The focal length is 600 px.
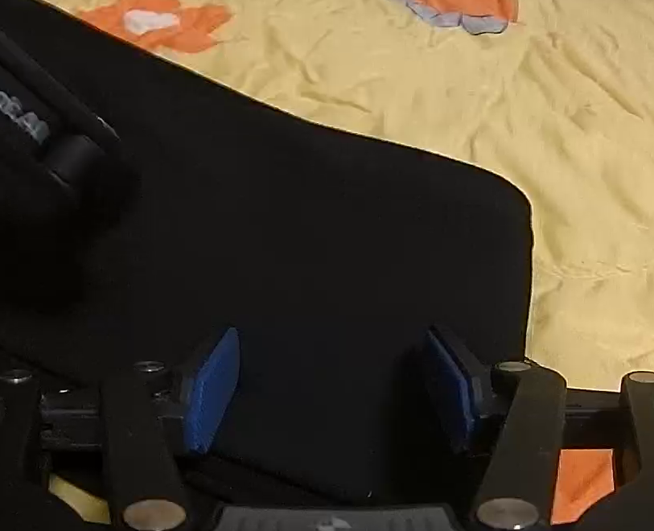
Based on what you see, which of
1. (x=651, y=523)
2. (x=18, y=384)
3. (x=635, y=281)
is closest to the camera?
(x=651, y=523)

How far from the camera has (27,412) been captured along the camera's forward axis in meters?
0.079

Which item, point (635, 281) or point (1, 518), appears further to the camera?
point (635, 281)

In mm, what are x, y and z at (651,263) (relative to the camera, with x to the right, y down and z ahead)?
(127, 2, 210)

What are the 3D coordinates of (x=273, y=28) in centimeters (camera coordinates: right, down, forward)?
(-3.0, -12.9, 30.6)

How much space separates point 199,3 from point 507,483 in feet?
1.060

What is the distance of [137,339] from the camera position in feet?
0.451

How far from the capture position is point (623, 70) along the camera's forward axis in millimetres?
361

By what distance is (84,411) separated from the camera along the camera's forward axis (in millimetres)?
89

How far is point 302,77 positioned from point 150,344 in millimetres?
173

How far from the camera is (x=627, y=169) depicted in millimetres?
260

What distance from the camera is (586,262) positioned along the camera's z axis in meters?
0.204

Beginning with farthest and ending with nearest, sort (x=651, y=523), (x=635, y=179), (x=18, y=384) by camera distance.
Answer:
(x=635, y=179) → (x=18, y=384) → (x=651, y=523)

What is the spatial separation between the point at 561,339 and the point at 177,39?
22.9cm

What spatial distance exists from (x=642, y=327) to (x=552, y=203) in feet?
0.218

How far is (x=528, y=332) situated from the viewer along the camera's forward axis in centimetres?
17.3

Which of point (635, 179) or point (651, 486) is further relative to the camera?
point (635, 179)

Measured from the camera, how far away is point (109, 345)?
5.32 inches

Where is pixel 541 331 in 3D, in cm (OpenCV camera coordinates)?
(6.6, 2.1, 17.6)

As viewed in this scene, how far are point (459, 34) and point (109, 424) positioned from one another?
337 mm

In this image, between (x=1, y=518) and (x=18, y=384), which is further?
(x=18, y=384)

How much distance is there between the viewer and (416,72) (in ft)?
0.963

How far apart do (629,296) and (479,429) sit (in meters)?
0.133
